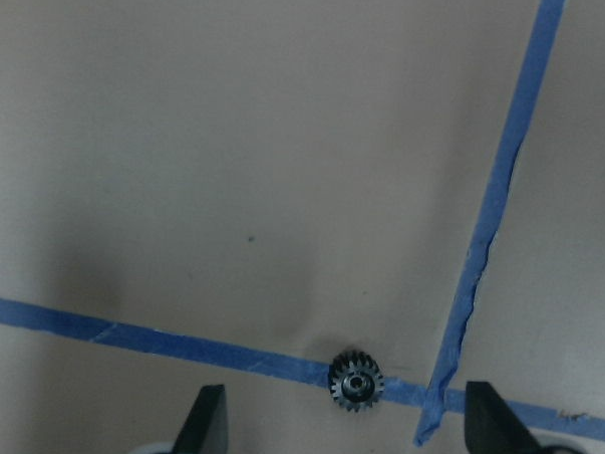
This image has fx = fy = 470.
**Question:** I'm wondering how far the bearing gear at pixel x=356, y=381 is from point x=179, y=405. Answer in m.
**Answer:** around 0.073 m

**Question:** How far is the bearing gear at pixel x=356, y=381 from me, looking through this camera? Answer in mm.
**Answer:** around 190 mm

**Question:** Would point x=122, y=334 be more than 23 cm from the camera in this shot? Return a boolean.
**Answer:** false

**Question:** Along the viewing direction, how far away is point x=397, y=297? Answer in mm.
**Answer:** around 192 mm

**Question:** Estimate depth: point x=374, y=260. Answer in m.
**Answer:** around 0.190 m

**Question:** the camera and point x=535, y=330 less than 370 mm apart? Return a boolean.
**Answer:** true

